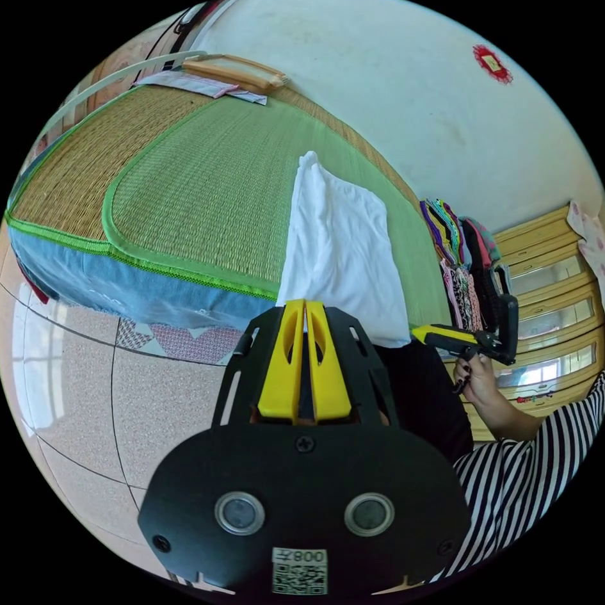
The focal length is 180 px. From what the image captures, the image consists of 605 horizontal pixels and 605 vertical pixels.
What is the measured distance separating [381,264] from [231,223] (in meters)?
0.359

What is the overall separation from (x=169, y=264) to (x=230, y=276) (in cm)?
8.2

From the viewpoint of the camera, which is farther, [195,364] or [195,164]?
[195,364]

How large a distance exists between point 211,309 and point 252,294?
0.239 ft

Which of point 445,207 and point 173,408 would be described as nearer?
point 173,408

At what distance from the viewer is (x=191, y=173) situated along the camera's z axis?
0.732 ft

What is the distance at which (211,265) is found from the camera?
0.215 metres

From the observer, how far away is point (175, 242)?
194mm

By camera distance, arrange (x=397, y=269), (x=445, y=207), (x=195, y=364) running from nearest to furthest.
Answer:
1. (x=397, y=269)
2. (x=195, y=364)
3. (x=445, y=207)

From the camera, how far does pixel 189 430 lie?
0.597 m

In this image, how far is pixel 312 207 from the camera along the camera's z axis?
34.0cm

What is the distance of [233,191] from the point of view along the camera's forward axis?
26.5cm

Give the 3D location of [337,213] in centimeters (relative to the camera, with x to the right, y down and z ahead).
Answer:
(8.0, -20.4, 38.0)

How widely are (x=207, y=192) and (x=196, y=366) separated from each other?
0.731 meters

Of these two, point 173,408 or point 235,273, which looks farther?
point 173,408

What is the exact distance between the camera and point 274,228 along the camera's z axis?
291 mm

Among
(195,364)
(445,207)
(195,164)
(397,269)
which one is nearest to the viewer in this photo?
(195,164)

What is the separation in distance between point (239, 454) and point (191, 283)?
22.1cm

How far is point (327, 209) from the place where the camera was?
0.363m

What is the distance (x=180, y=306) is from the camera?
0.230 m

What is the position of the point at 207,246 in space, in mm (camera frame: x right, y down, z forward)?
(-129, -76, 218)

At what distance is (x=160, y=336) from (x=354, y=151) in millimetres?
1202

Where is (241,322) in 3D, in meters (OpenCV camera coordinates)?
(-0.112, 0.037, 0.317)
